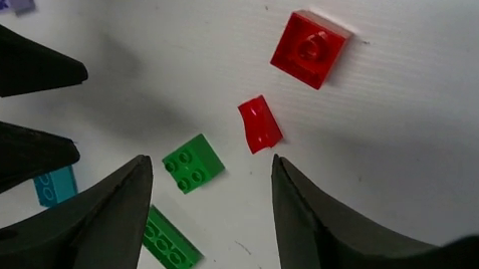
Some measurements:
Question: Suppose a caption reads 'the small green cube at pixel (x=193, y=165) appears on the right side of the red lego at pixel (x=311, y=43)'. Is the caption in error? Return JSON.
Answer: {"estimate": "yes"}

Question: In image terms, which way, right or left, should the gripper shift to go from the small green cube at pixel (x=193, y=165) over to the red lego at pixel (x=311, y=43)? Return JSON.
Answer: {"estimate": "right"}

